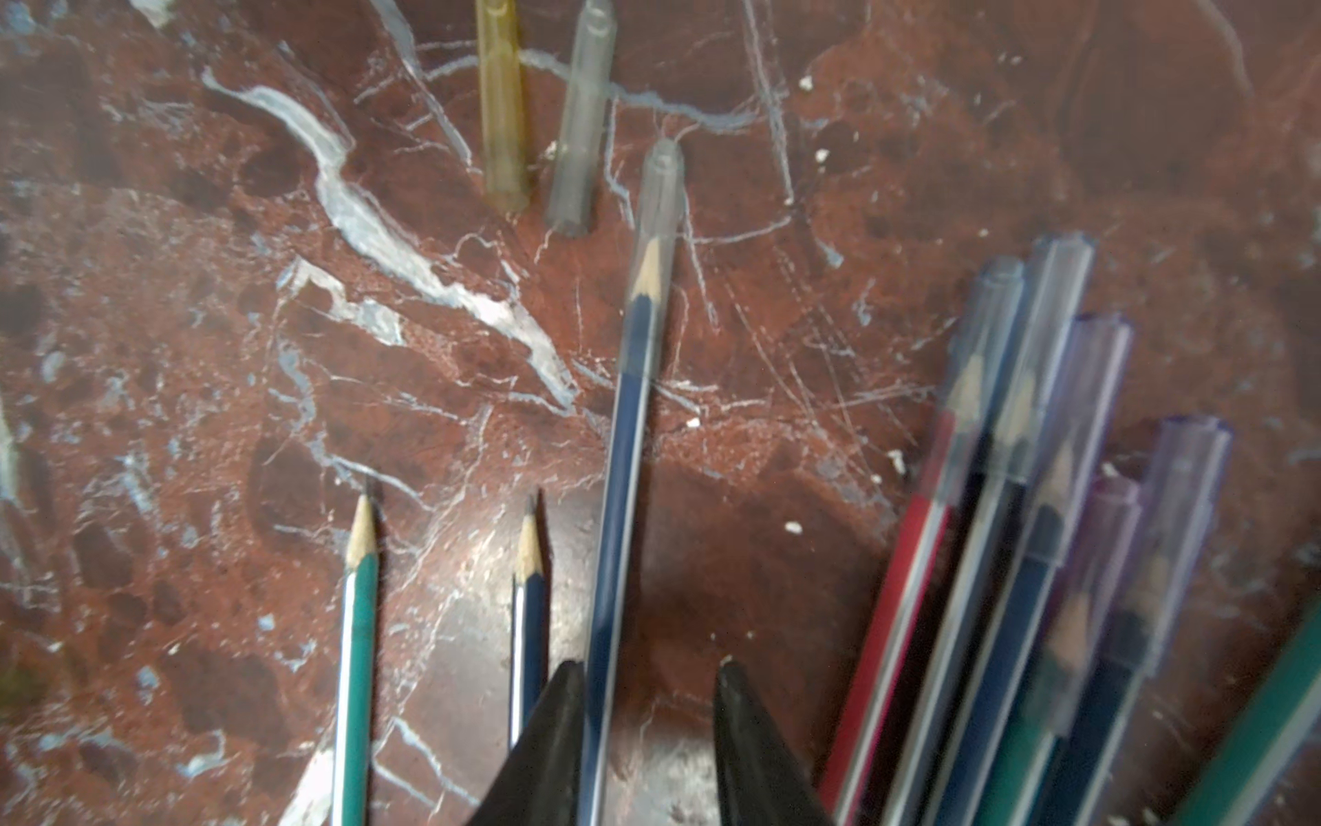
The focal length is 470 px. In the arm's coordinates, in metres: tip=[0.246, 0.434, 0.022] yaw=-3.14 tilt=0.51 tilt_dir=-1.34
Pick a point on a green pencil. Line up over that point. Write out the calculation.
Green pencil: at (360, 555)
Spot straight below the gripper: (655, 657)
Offset right in the image ≈ -0.069 m
Offset up in the image ≈ 0.020 m
Image right, in the arm's axes = (cos(yaw), sin(yaw)) = (cos(-3.14), sin(-3.14)) = (-1.000, -0.002)
Image up, in the arm's axes = (-sin(yaw), cos(yaw)) = (0.002, -1.000)
Move = offset right * image right + offset up * image up = -0.069 * (-1.000, -0.002) + 0.020 * (0.002, -1.000) = (0.069, -0.020) m
Goal = tip + move = (0.246, 0.434) + (0.069, -0.020) = (0.315, 0.414) m
Length of the move = sqrt(0.069^2 + (-0.020)^2) = 0.072 m
Already lined up (within 0.02 m)? 0.072 >= 0.02, so no
